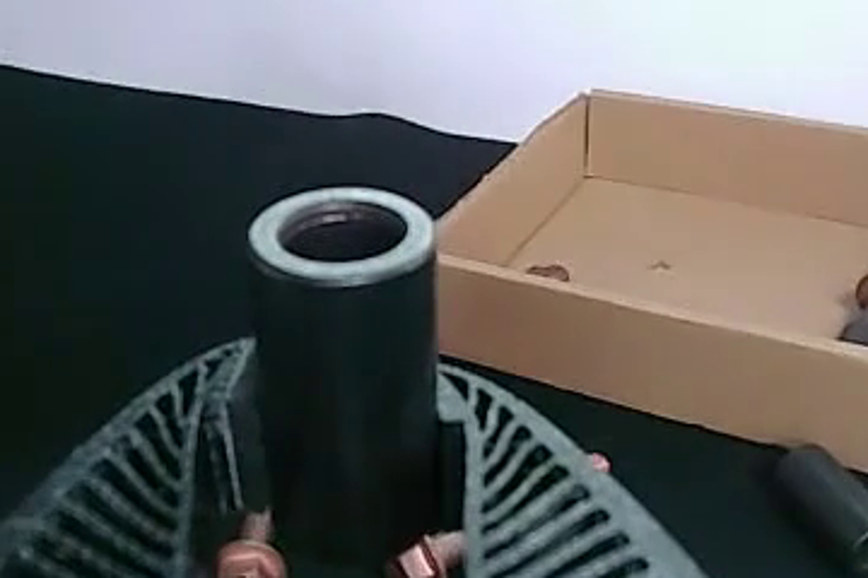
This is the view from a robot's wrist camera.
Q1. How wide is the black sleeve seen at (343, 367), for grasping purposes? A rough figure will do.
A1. Roughly 2 centimeters

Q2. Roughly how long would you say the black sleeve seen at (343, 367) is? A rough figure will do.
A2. Roughly 4 centimeters

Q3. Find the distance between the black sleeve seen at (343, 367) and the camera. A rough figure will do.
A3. Roughly 11 centimeters

